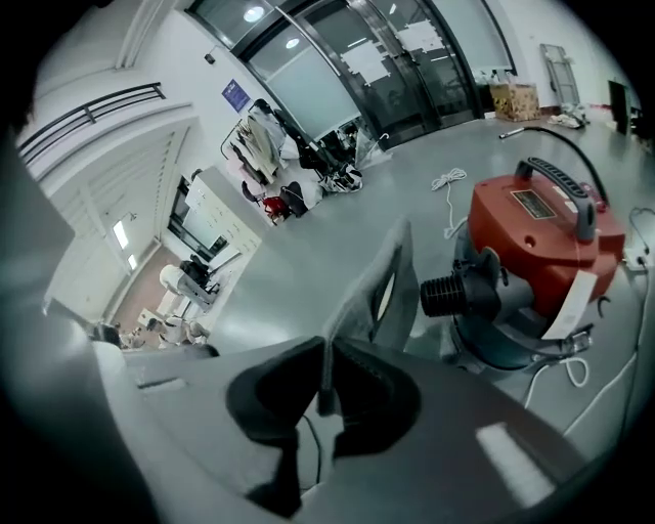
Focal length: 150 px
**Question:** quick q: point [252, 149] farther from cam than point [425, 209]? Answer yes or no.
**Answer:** yes

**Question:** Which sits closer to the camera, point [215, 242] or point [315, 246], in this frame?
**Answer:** point [315, 246]

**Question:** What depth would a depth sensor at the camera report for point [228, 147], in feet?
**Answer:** 5.6

